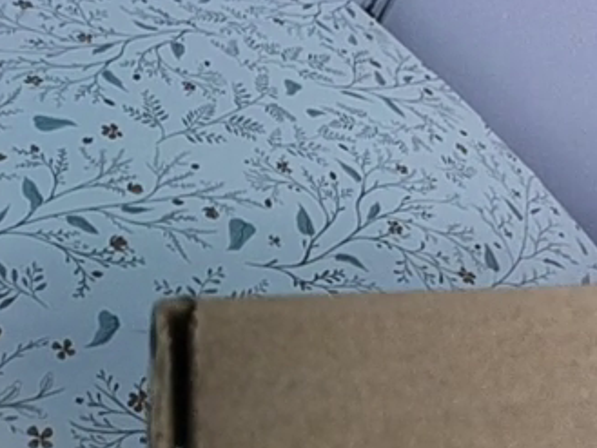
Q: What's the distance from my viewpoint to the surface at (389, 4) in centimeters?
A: Depth: 90.2 cm.
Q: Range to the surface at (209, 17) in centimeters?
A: Close to 63.8 cm.
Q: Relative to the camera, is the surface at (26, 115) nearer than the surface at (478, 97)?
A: Yep
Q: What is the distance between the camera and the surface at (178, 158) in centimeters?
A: It's about 45.8 cm away.
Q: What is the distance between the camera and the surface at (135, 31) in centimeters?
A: Approximately 55.8 cm.
